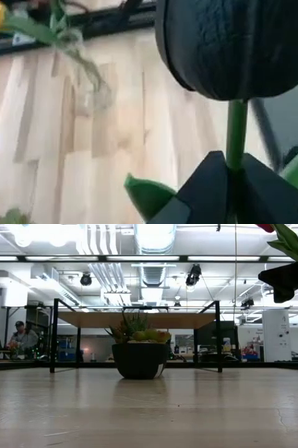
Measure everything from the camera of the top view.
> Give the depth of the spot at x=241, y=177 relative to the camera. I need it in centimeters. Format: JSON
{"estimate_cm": 8.7}
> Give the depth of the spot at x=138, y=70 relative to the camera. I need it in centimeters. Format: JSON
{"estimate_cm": 72.3}
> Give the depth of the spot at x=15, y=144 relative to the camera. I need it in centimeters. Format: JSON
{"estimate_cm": 66.2}
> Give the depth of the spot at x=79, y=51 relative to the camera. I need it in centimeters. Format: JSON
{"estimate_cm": 58.4}
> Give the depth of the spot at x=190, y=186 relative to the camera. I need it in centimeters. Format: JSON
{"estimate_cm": 8.0}
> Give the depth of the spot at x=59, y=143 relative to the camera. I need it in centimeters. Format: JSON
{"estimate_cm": 64.6}
